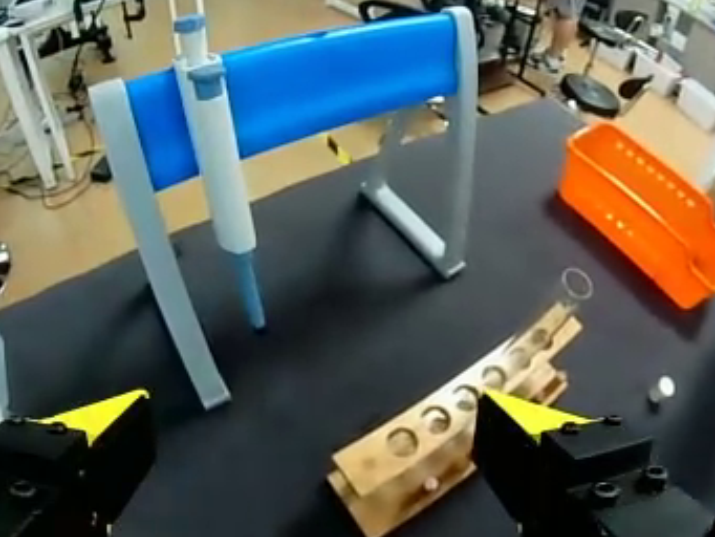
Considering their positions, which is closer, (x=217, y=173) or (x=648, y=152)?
(x=217, y=173)

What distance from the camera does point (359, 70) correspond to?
11.46 inches

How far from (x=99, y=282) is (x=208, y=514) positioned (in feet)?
0.93

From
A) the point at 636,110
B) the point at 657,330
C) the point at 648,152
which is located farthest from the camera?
the point at 636,110

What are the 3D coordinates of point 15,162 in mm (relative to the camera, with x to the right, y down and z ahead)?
(-1661, -496, 1662)

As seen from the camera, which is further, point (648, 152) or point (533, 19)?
point (533, 19)

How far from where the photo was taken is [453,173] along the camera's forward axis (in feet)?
1.36

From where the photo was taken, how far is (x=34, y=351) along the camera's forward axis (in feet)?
1.22

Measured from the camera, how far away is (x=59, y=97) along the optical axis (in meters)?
2.03

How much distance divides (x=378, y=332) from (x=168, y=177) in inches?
10.37

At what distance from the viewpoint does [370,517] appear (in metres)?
0.32

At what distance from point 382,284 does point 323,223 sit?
10.8 cm

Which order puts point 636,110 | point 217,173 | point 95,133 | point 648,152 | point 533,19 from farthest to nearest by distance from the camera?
point 636,110 → point 533,19 → point 95,133 → point 648,152 → point 217,173

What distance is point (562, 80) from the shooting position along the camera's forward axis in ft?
5.93

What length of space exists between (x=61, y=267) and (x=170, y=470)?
1.36 meters

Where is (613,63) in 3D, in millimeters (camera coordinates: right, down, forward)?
(2202, -1644, 3009)

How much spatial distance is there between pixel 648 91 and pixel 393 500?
12.139 ft

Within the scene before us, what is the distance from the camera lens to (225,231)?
264 millimetres

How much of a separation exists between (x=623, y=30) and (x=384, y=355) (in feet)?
8.02

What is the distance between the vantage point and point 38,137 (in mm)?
1413

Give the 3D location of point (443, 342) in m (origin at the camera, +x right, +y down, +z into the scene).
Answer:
(0.087, 0.075, 0.440)

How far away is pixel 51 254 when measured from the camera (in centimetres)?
136.3
